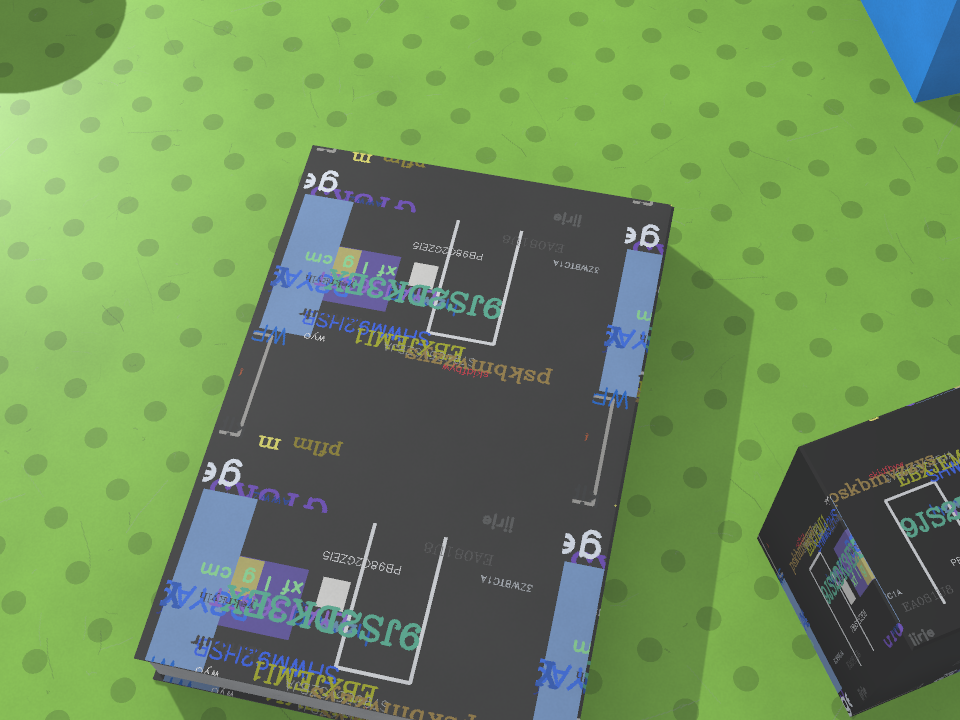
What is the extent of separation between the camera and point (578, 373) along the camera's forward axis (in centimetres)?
44.0

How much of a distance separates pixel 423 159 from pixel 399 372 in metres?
0.109

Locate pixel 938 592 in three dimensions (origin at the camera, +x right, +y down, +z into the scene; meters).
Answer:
(0.121, 0.062, 0.352)

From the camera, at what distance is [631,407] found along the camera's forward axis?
434 mm

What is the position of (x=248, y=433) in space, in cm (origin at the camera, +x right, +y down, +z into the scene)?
(-7.5, 2.4, 43.2)

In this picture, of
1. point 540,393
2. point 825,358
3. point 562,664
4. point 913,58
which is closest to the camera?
point 562,664

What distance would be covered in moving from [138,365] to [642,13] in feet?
0.818

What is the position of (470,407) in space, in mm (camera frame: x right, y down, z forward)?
(-3, 16, 435)

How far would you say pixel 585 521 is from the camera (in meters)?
0.415

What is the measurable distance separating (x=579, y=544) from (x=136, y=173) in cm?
23.3

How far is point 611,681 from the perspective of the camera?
1.365ft

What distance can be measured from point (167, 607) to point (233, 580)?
2.1 centimetres

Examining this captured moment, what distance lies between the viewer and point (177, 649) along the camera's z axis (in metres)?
0.399

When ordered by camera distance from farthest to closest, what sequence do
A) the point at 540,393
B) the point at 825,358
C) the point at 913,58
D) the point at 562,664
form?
1. the point at 913,58
2. the point at 825,358
3. the point at 540,393
4. the point at 562,664

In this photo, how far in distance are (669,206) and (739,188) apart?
47mm

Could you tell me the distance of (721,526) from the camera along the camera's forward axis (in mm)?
440

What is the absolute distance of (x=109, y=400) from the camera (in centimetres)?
46.7

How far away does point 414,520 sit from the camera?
41.7 centimetres

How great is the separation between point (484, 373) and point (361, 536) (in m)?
0.069

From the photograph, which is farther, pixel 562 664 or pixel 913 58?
pixel 913 58

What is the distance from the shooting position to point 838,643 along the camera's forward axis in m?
0.396
